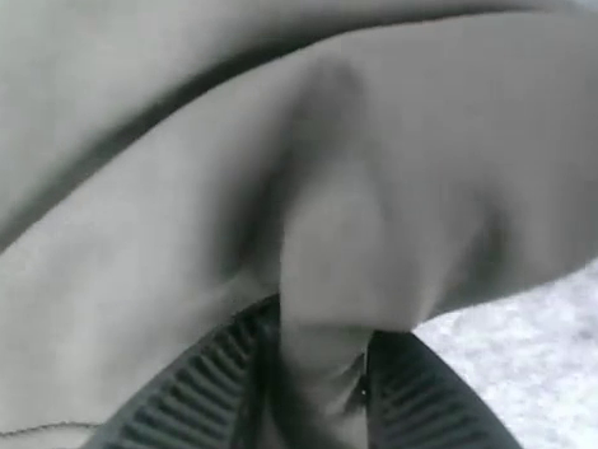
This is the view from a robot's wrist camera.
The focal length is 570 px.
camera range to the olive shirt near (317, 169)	0.123 meters.
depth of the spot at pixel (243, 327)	0.120 meters.
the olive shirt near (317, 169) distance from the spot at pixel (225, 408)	0.052 meters.
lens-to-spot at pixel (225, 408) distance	0.097 meters.
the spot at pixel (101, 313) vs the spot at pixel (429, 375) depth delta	0.045 meters.
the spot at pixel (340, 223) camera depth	0.122 meters.
